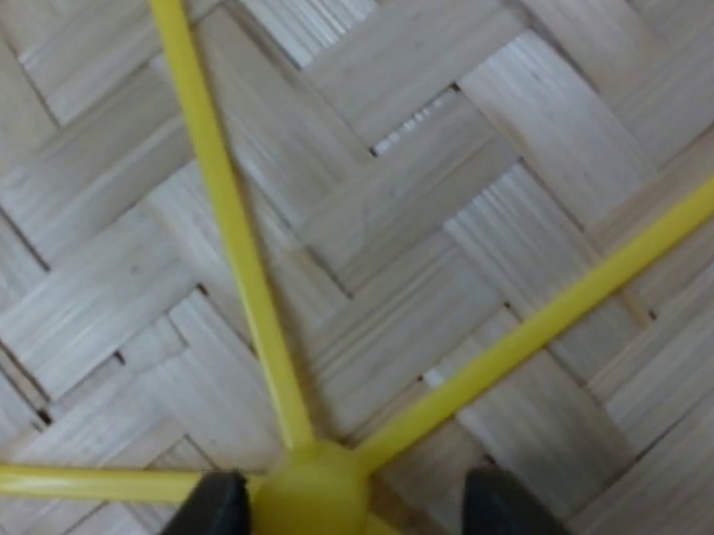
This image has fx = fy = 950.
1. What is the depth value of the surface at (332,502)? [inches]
The camera is 4.6in from the surface at (332,502).
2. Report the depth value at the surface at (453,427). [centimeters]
Close to 13.4cm.
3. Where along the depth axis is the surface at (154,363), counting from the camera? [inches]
The depth is 5.4in.
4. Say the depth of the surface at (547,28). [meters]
Somewhere near 0.136m.
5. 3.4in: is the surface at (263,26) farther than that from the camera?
Yep.
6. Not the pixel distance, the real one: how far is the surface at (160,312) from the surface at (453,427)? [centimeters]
Close to 4.5cm.
